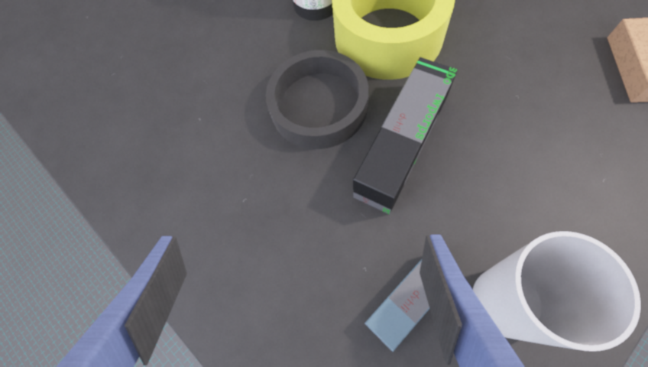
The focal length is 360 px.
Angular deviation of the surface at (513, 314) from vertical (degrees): 2
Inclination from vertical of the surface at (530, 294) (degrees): 90
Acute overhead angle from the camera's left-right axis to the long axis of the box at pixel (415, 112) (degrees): 62
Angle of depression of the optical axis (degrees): 67
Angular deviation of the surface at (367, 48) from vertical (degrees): 0
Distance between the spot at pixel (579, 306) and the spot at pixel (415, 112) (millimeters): 169
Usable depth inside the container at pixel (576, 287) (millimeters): 89
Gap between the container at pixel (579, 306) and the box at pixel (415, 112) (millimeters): 79
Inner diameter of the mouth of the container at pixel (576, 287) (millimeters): 53
